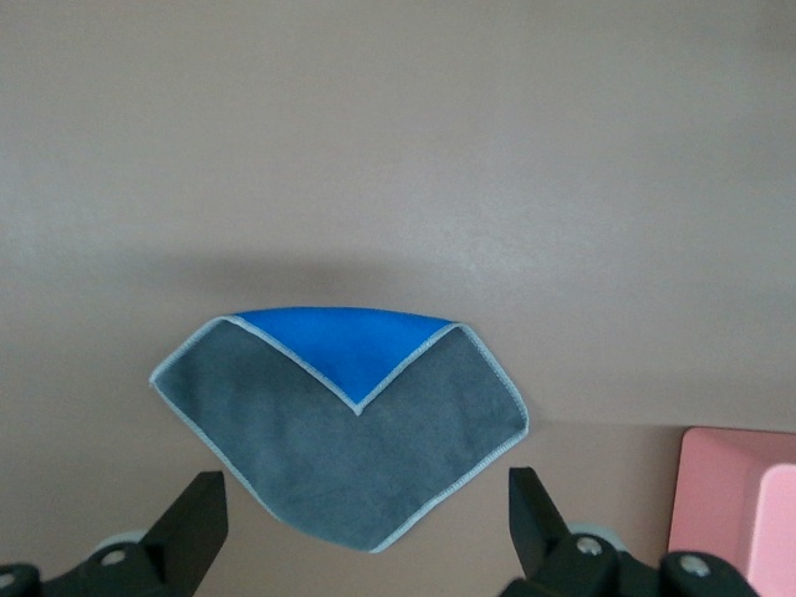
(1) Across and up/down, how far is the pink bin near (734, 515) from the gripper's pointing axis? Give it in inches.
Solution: Move 10.0 in to the right and 4.6 in down.
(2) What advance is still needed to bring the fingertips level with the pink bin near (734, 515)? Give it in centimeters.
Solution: About 16.7 cm, forward only.
